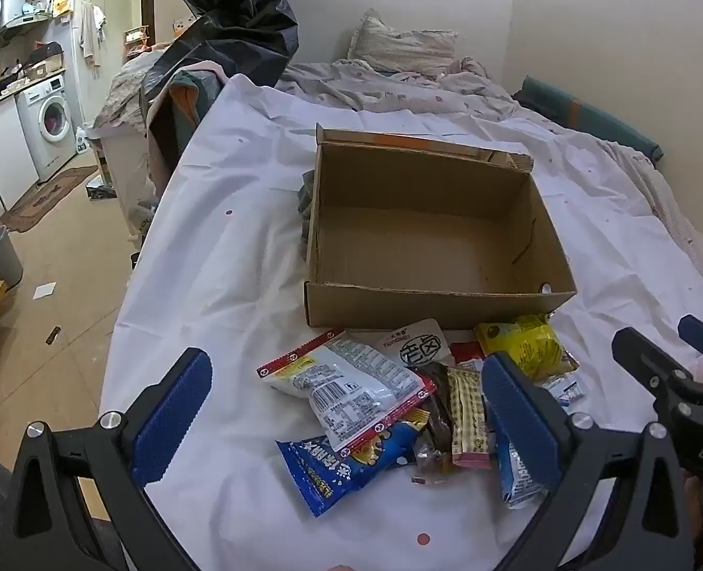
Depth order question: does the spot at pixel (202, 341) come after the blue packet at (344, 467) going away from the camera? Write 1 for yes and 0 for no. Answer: 1
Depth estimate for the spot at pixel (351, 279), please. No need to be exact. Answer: 37 centimeters
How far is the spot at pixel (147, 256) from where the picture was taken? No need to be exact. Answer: 36 centimeters
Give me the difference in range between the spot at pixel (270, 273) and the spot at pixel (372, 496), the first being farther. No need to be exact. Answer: 17 centimeters
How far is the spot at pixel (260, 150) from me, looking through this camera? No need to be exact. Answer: 56 centimeters
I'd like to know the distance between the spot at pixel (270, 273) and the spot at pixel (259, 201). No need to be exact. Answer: 16 centimeters
